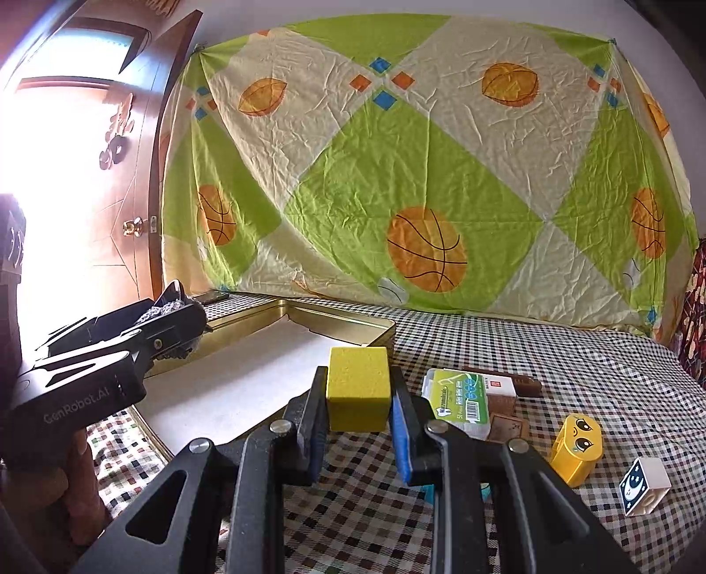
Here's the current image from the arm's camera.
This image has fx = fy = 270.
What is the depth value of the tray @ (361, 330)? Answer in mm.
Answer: Around 361 mm.
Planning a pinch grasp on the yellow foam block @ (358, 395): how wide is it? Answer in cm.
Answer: 2.4 cm wide.
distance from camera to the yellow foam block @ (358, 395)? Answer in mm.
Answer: 97 mm from the camera.
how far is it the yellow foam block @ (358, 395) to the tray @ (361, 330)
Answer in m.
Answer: Around 0.265 m, point to point.
